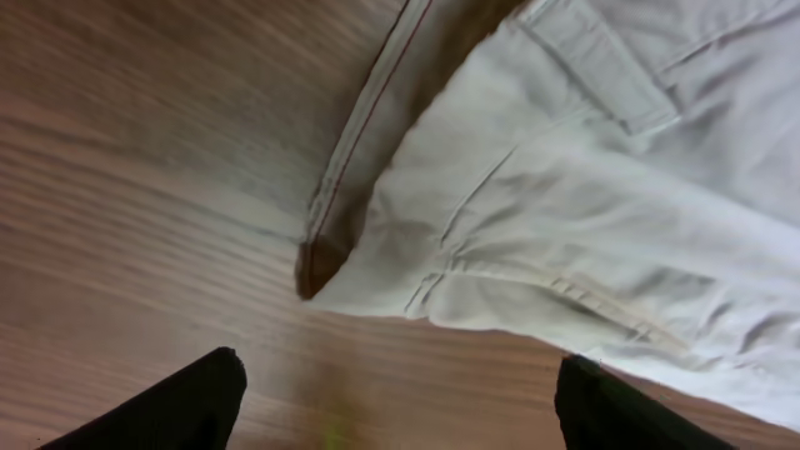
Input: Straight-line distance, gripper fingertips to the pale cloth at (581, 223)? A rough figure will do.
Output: ~0.14 metres
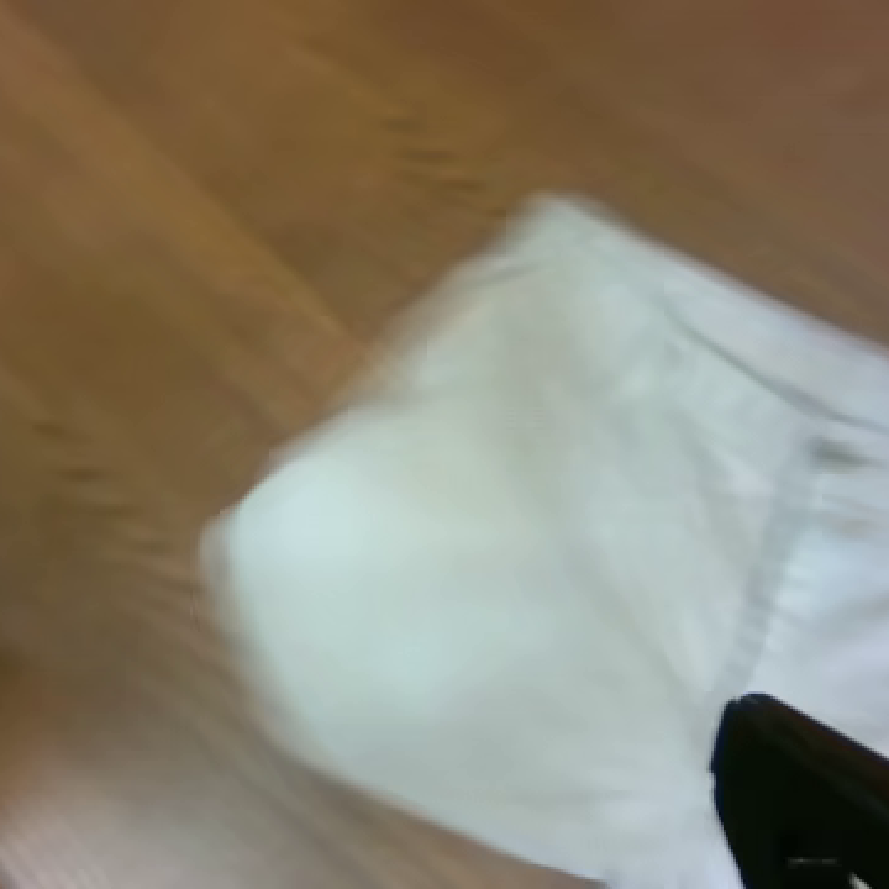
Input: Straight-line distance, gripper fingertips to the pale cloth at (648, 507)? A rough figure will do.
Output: ~0.37 metres
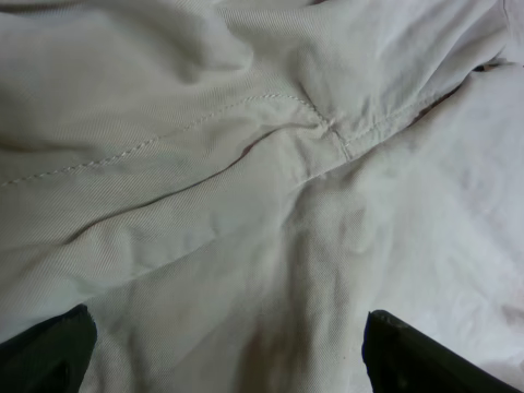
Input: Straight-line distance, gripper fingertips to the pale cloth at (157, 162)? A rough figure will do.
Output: ~0.05 metres
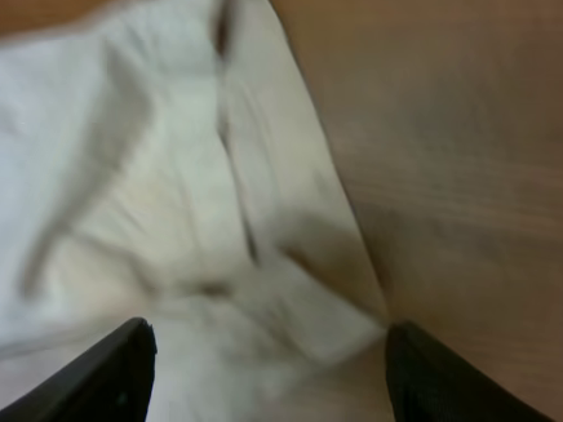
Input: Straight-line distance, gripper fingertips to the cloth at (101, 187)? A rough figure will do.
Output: ~0.16 metres
